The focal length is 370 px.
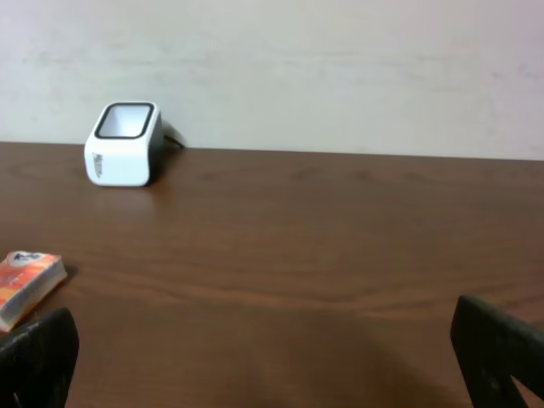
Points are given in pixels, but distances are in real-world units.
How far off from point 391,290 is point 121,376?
0.23 m

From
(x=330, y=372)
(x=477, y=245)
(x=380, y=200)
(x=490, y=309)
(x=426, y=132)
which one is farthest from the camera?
(x=426, y=132)

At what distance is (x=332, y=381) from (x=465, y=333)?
19.2 centimetres

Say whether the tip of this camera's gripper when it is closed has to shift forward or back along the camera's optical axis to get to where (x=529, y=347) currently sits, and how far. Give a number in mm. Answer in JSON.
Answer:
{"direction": "back", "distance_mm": 24}

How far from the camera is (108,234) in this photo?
0.41 m

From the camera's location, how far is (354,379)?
26.2 centimetres

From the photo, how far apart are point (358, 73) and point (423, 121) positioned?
0.419 ft

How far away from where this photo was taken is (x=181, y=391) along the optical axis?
251 millimetres

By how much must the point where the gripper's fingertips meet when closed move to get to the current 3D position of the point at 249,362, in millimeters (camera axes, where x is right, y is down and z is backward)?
(-12, 83, -177)

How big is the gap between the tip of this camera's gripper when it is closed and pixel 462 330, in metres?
0.05

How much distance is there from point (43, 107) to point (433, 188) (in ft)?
2.06

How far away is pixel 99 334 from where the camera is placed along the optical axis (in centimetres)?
28.9

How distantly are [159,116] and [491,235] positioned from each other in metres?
0.46

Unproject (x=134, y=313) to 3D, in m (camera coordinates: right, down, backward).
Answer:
(-0.118, 0.094, -0.310)

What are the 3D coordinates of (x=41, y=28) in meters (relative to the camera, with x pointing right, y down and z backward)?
(-0.351, -0.266, -0.539)

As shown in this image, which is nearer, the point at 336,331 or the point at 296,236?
the point at 336,331

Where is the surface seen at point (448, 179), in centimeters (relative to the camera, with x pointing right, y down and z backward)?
(24.9, -3.5, -53.0)

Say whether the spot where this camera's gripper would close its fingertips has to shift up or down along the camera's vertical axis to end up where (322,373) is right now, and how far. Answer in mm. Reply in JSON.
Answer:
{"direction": "down", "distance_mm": 87}

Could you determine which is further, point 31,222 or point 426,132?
point 426,132

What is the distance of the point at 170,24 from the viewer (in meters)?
0.53

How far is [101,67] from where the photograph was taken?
1.847ft

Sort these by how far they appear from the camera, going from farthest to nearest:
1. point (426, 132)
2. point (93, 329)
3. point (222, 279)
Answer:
point (426, 132) → point (222, 279) → point (93, 329)

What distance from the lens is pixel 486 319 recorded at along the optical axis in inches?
3.27

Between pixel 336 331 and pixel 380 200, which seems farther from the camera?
pixel 380 200

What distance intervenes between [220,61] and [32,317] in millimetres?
415

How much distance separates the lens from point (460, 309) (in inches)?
3.70

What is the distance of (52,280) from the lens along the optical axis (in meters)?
0.32
